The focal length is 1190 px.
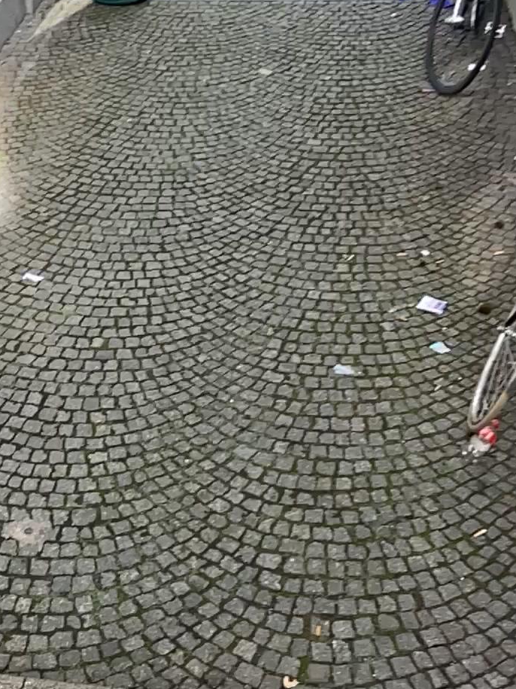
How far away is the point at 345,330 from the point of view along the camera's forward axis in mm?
4557

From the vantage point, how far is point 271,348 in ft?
14.7

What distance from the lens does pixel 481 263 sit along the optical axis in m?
4.87

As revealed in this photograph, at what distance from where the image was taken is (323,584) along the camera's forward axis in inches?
138

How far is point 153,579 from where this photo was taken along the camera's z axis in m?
3.49

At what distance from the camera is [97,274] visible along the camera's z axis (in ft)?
15.8

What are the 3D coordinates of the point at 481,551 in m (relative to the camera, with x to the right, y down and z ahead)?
(0.66, 0.61, 3.61)

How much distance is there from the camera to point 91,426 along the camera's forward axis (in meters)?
4.06

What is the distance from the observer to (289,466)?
12.9 ft

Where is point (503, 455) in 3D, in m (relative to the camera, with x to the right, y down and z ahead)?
(0.79, 0.36, 3.94)

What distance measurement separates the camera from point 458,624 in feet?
11.1
